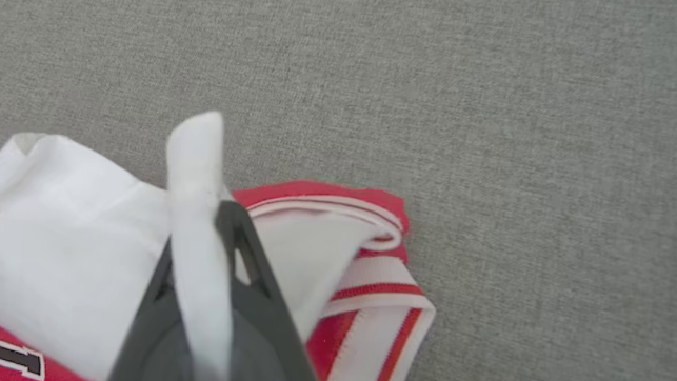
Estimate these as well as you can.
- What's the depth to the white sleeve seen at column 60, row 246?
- About 10.8 cm.
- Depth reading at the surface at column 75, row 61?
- About 22.3 cm.
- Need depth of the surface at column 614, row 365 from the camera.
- About 18.4 cm.
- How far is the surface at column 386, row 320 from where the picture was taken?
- About 17.4 cm.
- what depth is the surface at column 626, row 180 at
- About 20.2 cm.
